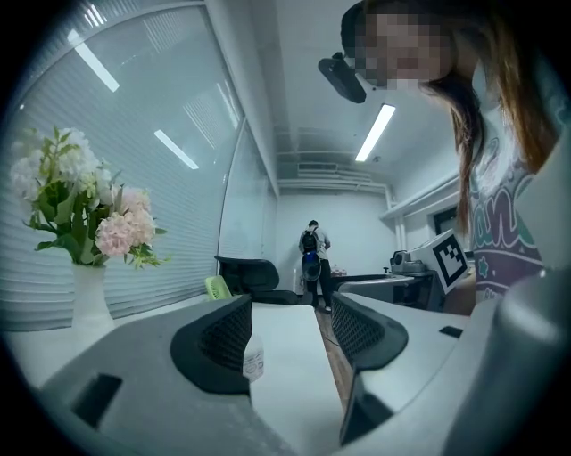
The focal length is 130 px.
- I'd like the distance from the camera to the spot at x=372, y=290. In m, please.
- 0.129 meters
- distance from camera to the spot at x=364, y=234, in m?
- 3.009 meters
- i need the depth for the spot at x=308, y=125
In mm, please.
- 2152 millimeters
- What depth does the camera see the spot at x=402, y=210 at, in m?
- 2.461 meters
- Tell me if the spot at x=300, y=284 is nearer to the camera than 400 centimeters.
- yes
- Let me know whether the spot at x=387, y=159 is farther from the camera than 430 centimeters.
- no
